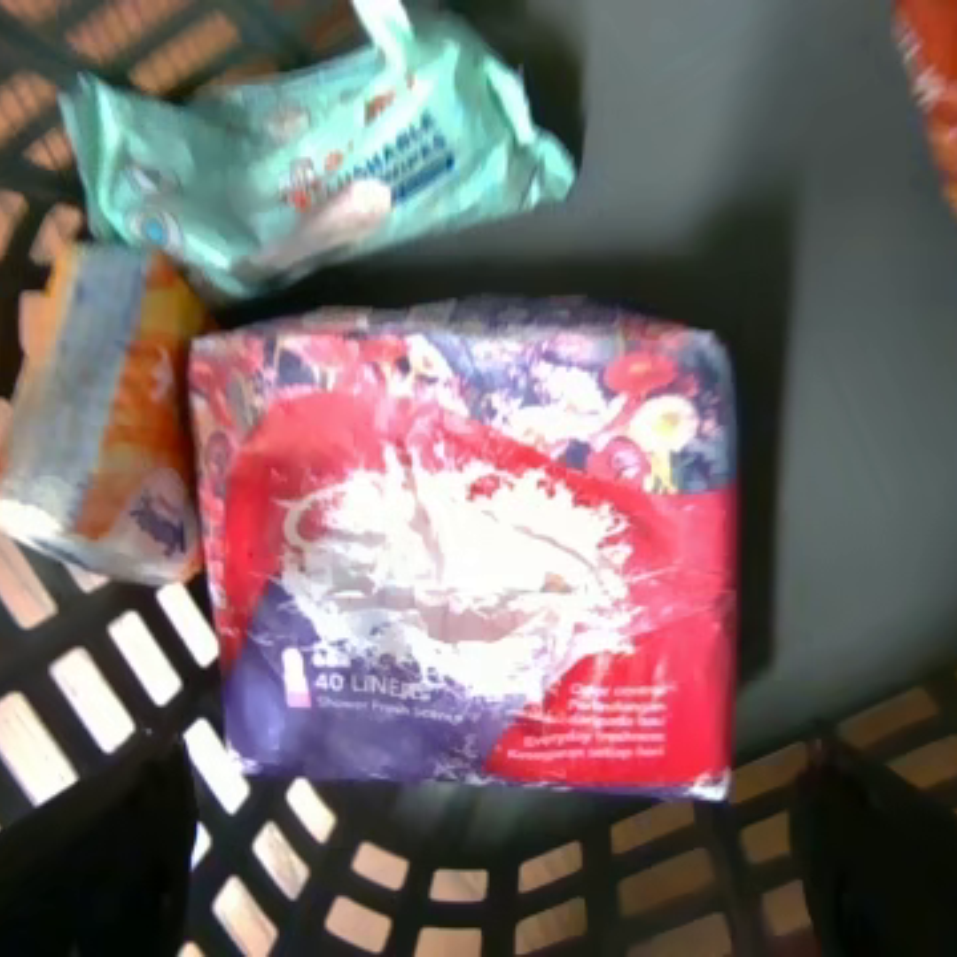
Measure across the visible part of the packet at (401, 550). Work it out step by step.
Physical span ≈ 12.8 cm
Opposite edges: (206, 550), (735, 550)
Span in pixels = 735 - 206 = 529 px
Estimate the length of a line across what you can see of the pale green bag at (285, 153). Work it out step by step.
Physical span ≈ 10.4 cm
Opposite edges: (89, 209), (519, 88)
Span in pixels = √((519 - 89)² + (209 - 88)²) = 447 px
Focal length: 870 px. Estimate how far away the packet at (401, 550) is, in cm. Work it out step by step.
Depth = focal length × physical span / span in pixels = 870 × 12.8 / 529 = 21.1 cm
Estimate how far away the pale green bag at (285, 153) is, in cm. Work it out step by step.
Depth = focal length × physical span / span in pixels = 870 × 10.4 / 447 = 20.2 cm
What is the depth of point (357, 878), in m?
0.250
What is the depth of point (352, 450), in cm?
20.0
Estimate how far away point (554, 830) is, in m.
0.262
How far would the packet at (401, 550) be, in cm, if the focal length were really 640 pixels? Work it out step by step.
Depth = focal length × physical span / span in pixels = 640 × 12.8 / 529 = 15.5 cm
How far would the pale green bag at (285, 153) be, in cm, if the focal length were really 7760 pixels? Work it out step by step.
Depth = focal length × physical span / span in pixels = 7760 × 10.4 / 447 = 180.5 cm
